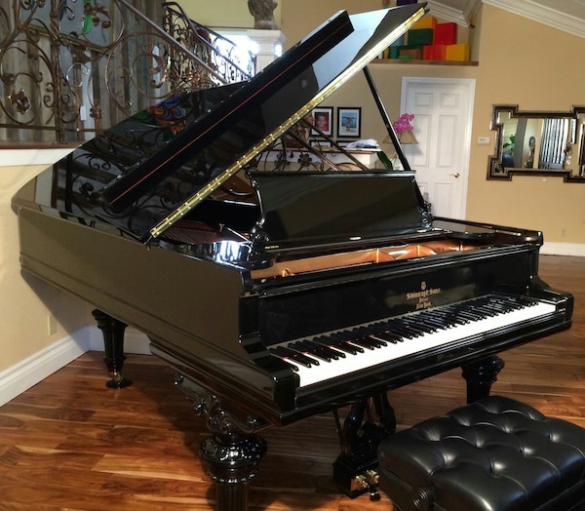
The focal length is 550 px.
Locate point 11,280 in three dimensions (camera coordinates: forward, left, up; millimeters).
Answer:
(2746, 1411, -125)

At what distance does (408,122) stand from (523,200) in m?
1.89

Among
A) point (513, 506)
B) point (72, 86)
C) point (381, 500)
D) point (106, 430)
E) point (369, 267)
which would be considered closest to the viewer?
point (513, 506)

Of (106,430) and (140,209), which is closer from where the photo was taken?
(140,209)

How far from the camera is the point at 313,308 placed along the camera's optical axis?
61.2 inches

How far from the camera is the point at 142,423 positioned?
8.61 feet

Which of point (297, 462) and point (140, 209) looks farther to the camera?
point (297, 462)

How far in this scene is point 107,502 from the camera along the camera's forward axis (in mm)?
2039

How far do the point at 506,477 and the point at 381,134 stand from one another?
6857 mm

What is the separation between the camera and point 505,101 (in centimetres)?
723

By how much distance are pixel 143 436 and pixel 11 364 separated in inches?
33.9

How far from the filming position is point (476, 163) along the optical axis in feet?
24.4

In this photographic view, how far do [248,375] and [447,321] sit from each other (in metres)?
0.76

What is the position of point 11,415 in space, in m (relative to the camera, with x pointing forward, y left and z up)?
(2.67, 1.37, -0.78)

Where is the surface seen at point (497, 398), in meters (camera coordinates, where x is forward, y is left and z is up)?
(1.86, -0.70, -0.48)

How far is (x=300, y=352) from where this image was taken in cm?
150

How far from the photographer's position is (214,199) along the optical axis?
2.37 metres

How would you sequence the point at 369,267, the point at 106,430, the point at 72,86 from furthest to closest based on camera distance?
the point at 72,86
the point at 106,430
the point at 369,267

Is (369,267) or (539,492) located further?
(369,267)

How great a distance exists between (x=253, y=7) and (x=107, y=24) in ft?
5.47

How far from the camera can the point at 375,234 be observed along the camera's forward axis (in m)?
2.08

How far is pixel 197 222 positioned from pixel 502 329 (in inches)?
49.6

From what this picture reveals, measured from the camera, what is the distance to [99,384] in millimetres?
3029
